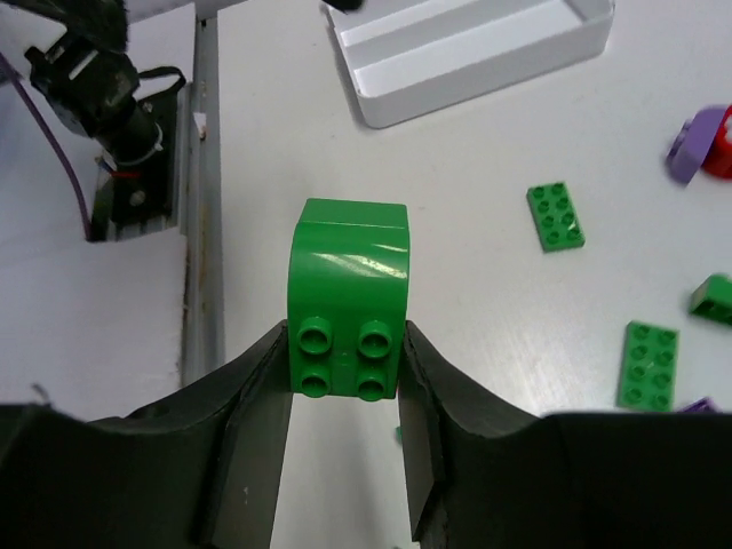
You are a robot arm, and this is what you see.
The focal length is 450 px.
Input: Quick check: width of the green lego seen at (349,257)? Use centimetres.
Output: Approximately 3.1 cm
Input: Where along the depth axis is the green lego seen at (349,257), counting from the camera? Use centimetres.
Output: Approximately 11.7 cm
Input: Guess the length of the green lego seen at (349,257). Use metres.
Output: Approximately 0.058 m
